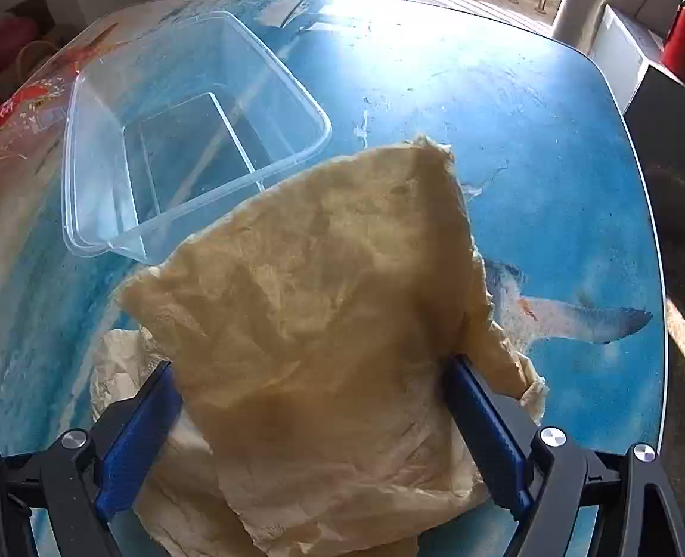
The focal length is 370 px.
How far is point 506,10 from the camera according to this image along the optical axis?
125.5 cm

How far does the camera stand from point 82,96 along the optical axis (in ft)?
0.504

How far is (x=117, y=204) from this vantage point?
0.160 meters

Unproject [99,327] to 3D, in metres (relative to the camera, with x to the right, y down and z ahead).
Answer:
(-0.112, 0.024, 0.142)

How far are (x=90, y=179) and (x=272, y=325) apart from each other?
0.127 m

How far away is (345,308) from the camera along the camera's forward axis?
87 millimetres

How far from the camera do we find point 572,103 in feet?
0.687

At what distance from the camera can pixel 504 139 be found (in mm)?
188

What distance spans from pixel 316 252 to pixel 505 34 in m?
0.308

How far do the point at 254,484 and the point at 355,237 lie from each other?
7.2cm

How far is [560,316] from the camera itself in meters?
0.143

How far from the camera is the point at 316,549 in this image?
0.083m

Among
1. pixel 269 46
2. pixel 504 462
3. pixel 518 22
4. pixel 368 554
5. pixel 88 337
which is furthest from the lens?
pixel 518 22

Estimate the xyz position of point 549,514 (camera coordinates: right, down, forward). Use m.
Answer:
(0.040, 0.044, 0.050)

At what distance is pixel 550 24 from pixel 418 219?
1.934 metres

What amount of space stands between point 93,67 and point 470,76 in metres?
0.247

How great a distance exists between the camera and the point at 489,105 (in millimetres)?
202

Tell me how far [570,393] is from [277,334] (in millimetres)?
127

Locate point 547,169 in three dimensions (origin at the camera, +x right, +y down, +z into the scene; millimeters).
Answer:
(118, -60, 179)

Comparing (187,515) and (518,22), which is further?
(518,22)

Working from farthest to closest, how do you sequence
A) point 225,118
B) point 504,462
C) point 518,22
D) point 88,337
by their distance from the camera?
point 518,22, point 225,118, point 88,337, point 504,462

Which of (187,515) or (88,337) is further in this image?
(88,337)

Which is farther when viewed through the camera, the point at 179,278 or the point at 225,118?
the point at 225,118
